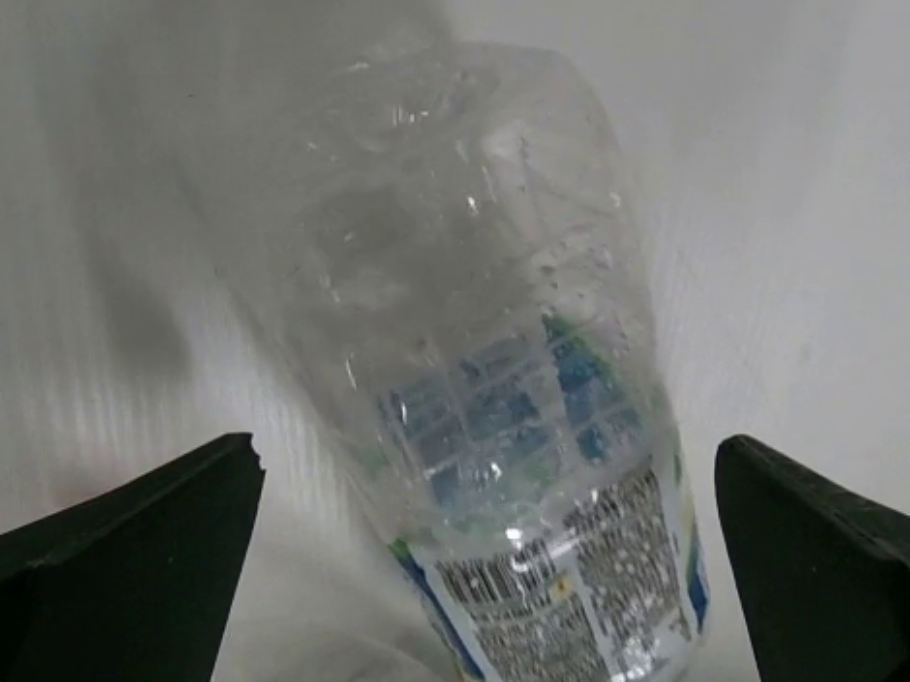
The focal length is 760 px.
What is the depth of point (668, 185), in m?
0.20
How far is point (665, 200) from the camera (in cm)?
20.4
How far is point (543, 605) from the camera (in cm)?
15.8
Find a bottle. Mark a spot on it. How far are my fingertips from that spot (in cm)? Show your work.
Where the fingertips would meet: at (484, 446), depth ≈ 14.9 cm
Bottle: at (434, 256), depth ≈ 17.8 cm
Forward = object depth − fingertip depth = 17.8 − 14.9 = 2.9 cm
Right of the fingertips ≈ -1.3 cm
Down from the fingertips ≈ -4.1 cm
Straight-line distance = √(forward² + right² + down²) = √(2.9² + (-1.3)² + (-4.1)²) = 5.2 cm
